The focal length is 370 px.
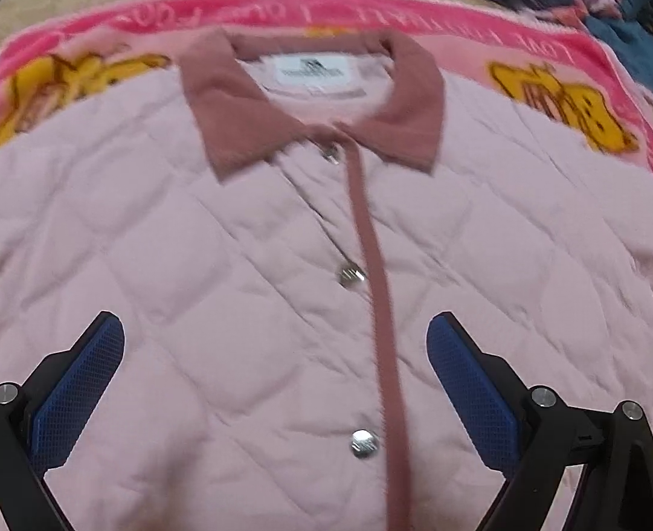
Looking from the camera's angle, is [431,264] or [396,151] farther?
[396,151]

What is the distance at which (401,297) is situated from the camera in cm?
22.2

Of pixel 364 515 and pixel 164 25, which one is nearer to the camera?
pixel 364 515

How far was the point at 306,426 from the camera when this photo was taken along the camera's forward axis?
0.182 m

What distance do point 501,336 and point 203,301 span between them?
182 millimetres

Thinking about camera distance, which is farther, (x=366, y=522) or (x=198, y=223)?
(x=198, y=223)

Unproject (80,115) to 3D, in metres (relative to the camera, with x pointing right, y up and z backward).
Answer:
(-0.207, 0.123, -0.246)

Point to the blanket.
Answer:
(75,31)

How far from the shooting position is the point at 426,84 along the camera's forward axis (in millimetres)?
293

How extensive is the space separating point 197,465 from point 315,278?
12.6 centimetres

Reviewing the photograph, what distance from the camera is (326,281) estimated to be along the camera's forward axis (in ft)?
0.730

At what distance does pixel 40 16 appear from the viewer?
0.431 meters

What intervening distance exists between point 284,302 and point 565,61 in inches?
22.84

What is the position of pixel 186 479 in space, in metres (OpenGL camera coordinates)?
(-0.066, -0.113, -0.158)

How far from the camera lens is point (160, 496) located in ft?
0.496

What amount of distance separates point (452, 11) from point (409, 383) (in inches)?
21.03

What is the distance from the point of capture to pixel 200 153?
25.0 centimetres

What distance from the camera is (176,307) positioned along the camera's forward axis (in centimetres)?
20.4
